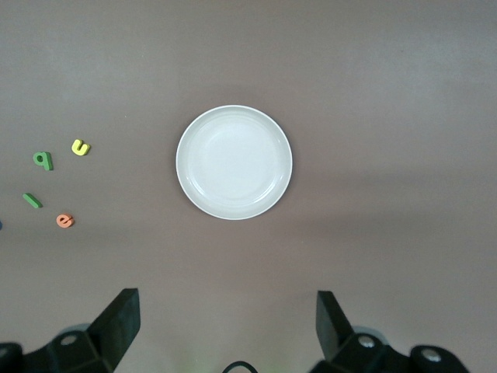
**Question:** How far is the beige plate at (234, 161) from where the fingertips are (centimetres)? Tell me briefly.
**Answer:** The separation between the fingertips and the beige plate at (234, 161) measures 38.3 cm.

